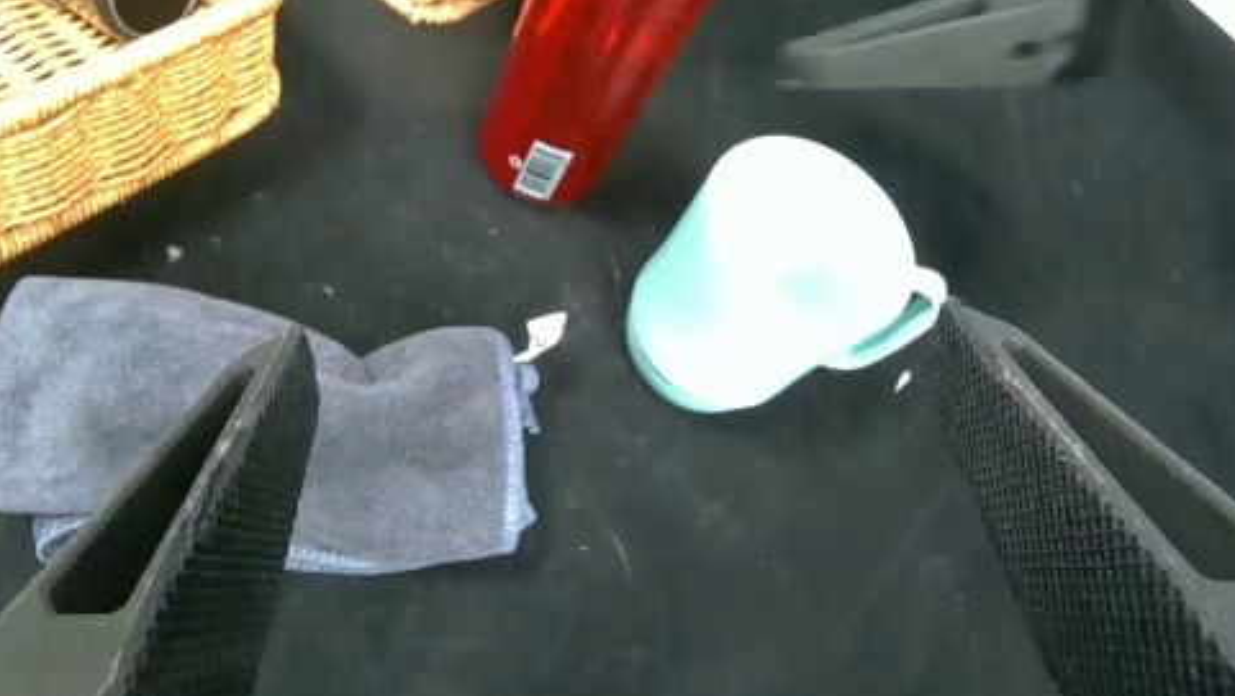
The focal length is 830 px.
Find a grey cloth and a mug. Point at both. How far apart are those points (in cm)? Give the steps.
Grey cloth: pixel (111, 350), depth ≈ 23.7 cm
Mug: pixel (784, 288), depth ≈ 27.7 cm
Offset across the image ≈ 20.5 cm
Depth offset = 27.7 - 23.7 = 4.0 cm
Total distance = sqrt(offset across the image^2 + depth offset^2) = sqrt(20.5^2 + 4.0^2) = 20.9 cm
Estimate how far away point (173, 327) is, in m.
0.250
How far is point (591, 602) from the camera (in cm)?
30.0
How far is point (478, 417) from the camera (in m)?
0.266
